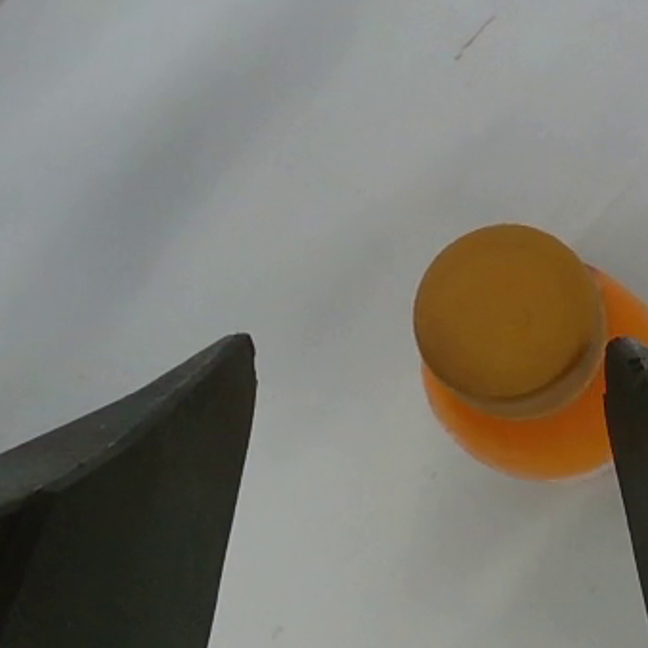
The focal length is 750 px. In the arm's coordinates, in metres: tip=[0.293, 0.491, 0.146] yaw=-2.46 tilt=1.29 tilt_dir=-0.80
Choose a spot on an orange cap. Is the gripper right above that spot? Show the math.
Orange cap: pixel (505, 316)
Going straight down, the gripper lands at: (441, 367)
Gap right in the image ≈ 0.015 m
Gap up in the image ≈ 0.009 m
Image right, in the arm's axes = (cos(yaw), sin(yaw)) = (cos(-2.46), sin(-2.46)) = (-0.777, -0.630)
Image up, in the arm's axes = (-sin(yaw), cos(yaw)) = (0.630, -0.777)
Move = gap right × image right + gap up × image up = 0.015 × (-0.777, -0.630) + 0.009 × (0.630, -0.777) = (-0.006, -0.016) m
Goal = tip + move = (0.293, 0.491) + (-0.006, -0.016) = (0.287, 0.475) m
Distance to move = √((-0.006)² + (-0.016)²) = 0.017 m
Lined up (within 0.02 m)? 0.017 < 0.02, so yes
